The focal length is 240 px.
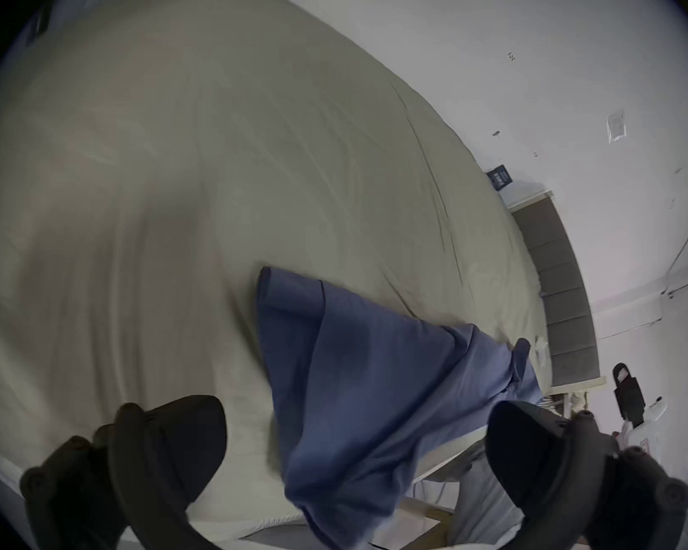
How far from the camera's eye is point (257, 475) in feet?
0.325

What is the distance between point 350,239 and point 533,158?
4.813 ft

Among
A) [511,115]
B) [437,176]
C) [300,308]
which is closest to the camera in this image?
[300,308]

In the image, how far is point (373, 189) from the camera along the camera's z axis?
257 mm

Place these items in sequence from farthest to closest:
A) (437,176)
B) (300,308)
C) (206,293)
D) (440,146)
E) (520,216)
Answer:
(520,216) → (440,146) → (437,176) → (300,308) → (206,293)

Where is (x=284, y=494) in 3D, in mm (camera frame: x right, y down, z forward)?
(-40, 134, 102)

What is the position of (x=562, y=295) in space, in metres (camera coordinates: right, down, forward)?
(1.136, 0.086, 0.888)

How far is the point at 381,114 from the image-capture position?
363 mm

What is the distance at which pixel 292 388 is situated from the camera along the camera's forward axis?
5.07 inches

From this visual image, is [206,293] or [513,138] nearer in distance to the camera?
[206,293]

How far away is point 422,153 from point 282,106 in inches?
12.27

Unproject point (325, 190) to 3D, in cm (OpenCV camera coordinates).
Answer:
(-1.8, -7.7, 20.8)

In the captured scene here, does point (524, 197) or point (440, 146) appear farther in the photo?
point (524, 197)

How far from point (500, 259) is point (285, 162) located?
0.632 metres

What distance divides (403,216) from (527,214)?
1.443 metres

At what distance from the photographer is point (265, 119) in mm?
189

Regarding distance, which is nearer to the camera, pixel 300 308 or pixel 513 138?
pixel 300 308

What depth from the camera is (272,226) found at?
6.42 inches

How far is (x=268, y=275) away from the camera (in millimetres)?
140

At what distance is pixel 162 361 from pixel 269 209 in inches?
4.78

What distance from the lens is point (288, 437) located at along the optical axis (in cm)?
11.7

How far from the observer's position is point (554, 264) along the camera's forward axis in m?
0.973

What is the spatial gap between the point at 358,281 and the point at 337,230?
0.048 metres
